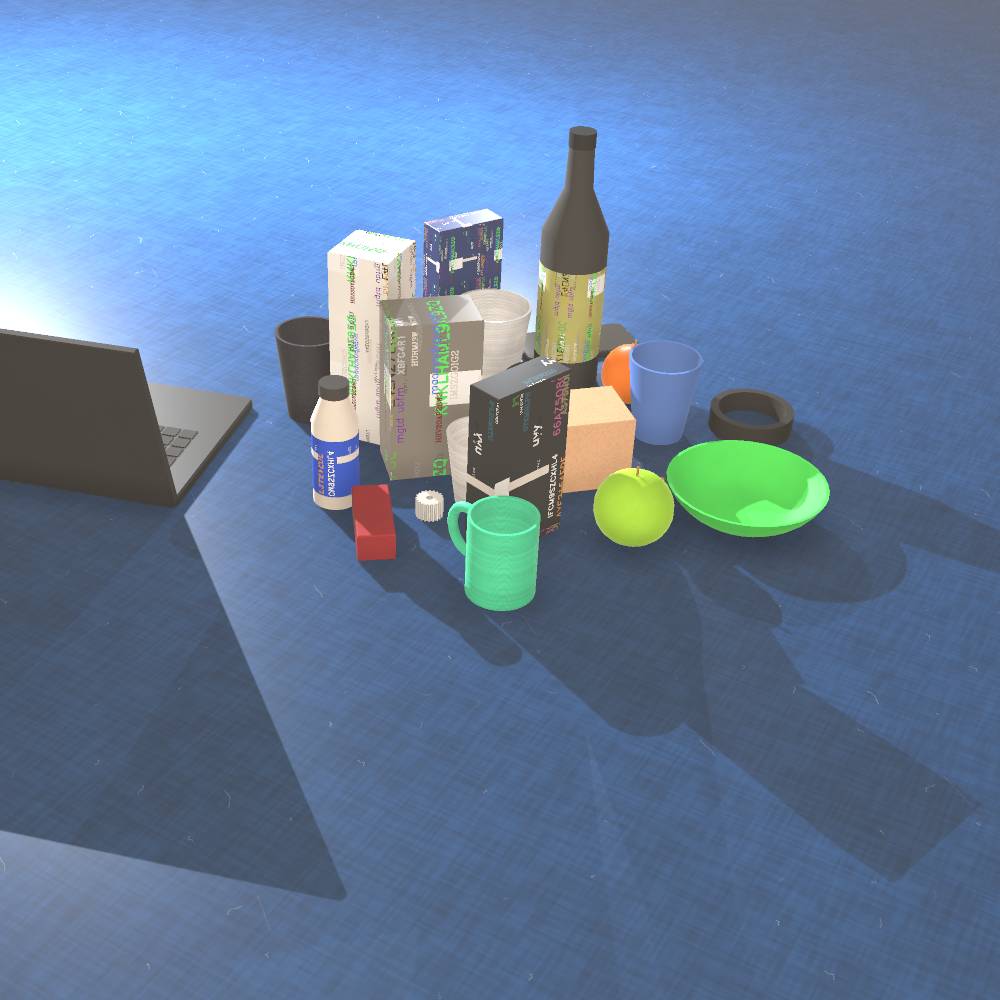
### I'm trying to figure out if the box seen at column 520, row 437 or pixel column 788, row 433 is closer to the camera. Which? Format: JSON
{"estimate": "box seen at column 520, row 437"}

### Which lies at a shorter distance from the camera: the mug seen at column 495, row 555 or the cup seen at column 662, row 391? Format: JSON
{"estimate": "mug"}

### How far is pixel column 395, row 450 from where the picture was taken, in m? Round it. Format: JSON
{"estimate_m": 1.5}

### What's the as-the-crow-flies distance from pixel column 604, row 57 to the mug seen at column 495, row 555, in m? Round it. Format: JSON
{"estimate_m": 1.8}

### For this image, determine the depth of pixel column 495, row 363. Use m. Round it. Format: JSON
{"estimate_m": 1.6}

